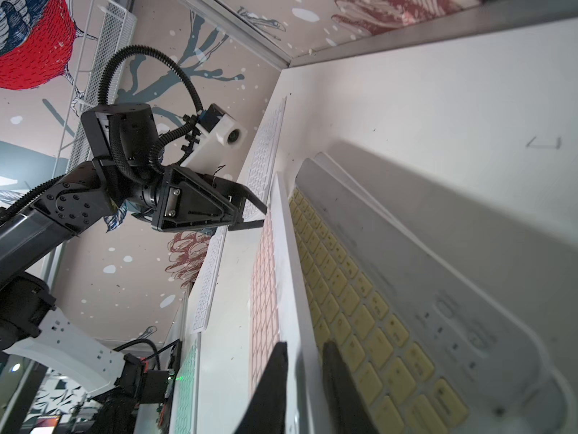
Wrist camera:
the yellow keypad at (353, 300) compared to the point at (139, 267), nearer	yellow keypad at (353, 300)
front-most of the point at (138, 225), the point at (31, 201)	point at (31, 201)
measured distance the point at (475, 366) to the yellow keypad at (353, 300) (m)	0.070
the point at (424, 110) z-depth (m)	0.176
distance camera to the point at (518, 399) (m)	0.077
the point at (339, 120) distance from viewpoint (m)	0.285
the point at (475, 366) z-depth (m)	0.089
